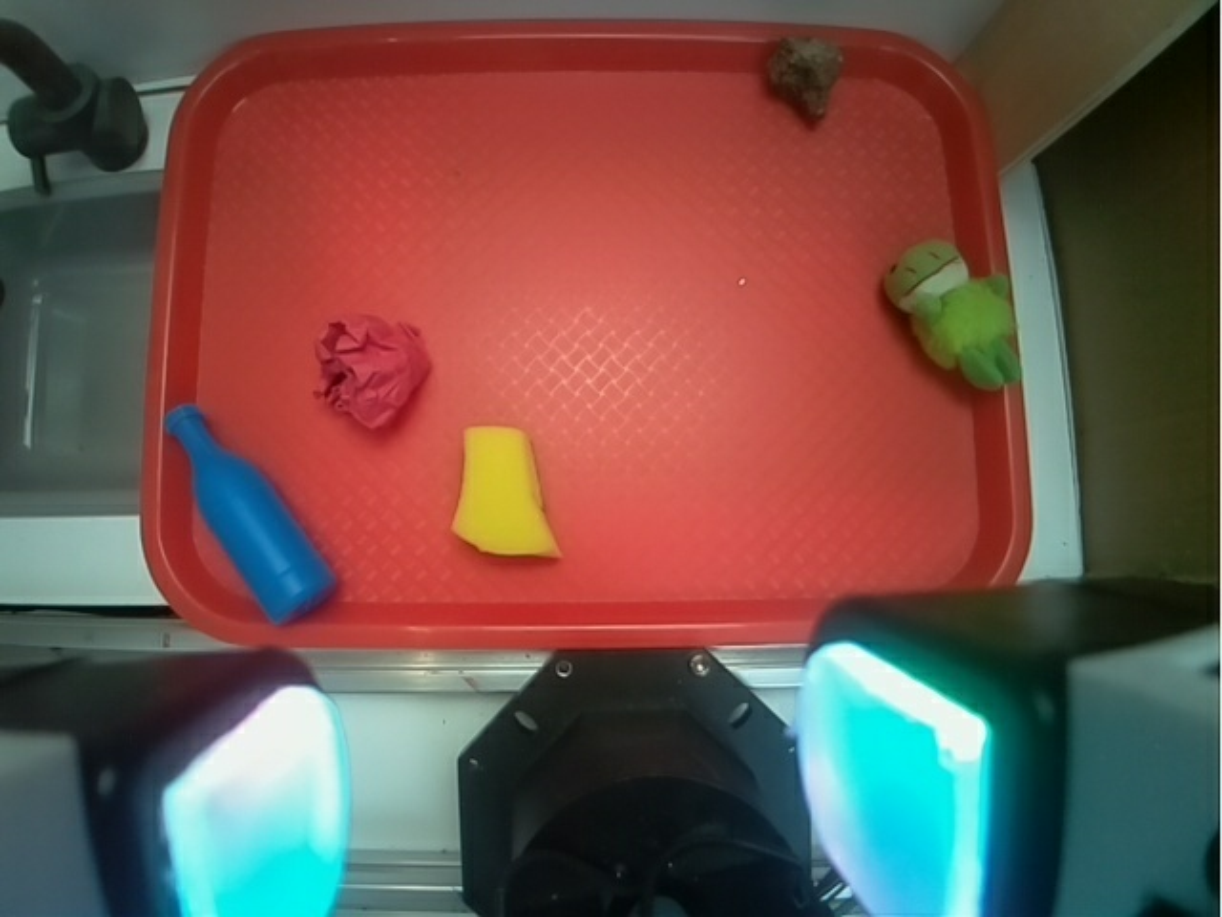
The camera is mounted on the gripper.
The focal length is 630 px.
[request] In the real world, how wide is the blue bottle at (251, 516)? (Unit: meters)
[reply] I'd say 0.031 meters.
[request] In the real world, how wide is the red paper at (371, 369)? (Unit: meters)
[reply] I'd say 0.044 meters.
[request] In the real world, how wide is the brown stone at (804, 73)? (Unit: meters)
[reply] I'd say 0.035 meters.
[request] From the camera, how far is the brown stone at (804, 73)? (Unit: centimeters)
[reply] Maybe 29.8 centimeters.
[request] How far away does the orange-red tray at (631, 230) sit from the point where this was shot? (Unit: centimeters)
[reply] Depth: 30.2 centimeters.
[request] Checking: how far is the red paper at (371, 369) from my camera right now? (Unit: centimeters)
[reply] Somewhere near 24.9 centimeters.
